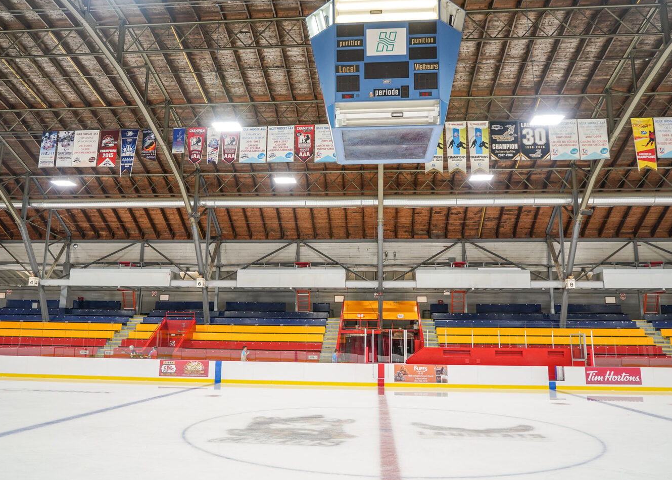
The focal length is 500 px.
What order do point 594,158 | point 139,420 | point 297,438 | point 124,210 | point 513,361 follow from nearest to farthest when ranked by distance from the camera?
point 297,438, point 139,420, point 594,158, point 513,361, point 124,210

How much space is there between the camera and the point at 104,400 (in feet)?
44.8

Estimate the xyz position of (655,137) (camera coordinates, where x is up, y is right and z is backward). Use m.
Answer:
(3.78, 11.72, -18.70)

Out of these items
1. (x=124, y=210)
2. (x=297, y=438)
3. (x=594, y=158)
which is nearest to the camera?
(x=297, y=438)

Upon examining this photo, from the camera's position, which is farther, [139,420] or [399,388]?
[399,388]

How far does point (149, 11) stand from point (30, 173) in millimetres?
15538

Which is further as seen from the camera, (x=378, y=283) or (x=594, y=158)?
(x=378, y=283)

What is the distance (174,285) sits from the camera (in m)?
30.0

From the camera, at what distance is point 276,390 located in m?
18.2

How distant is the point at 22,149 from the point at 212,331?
47.8ft

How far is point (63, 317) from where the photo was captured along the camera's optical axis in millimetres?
31699

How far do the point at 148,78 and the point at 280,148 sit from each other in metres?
6.79

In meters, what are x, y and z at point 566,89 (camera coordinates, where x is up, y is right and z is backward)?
(6.60, 10.08, -22.15)

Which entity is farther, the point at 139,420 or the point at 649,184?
the point at 649,184

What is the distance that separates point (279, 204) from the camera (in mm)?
26937

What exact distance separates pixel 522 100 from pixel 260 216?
16910 millimetres

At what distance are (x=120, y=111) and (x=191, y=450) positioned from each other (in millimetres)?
21186

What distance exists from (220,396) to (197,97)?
545 inches

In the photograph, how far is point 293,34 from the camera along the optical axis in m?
19.3

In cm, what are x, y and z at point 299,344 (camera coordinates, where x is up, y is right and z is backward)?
(-561, -198, -2710)

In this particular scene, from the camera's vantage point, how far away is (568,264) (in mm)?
26946

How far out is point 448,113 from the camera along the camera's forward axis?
77.7ft

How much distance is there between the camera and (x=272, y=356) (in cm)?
2134
